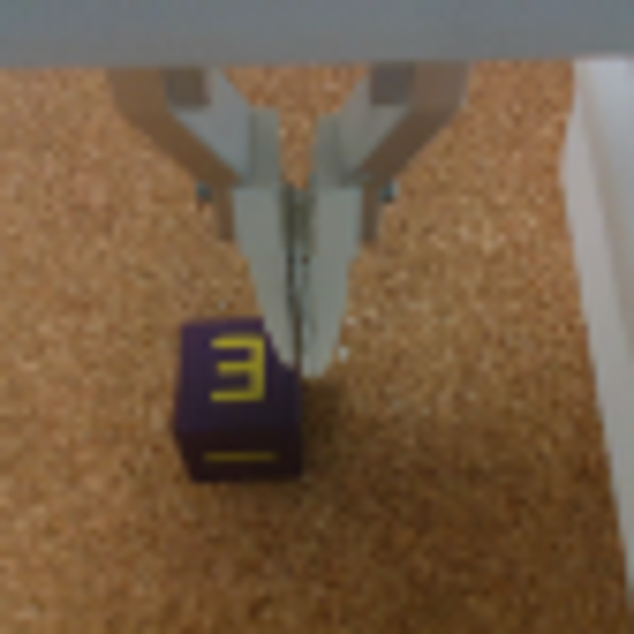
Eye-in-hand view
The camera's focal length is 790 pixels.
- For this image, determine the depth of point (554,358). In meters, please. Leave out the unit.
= 0.258
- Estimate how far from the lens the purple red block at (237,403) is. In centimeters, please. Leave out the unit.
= 21.2
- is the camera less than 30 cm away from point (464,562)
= Yes.
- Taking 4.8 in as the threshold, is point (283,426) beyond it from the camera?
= Yes.
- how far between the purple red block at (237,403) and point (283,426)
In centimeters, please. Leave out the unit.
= 1.4
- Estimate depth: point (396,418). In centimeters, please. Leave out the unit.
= 24.7
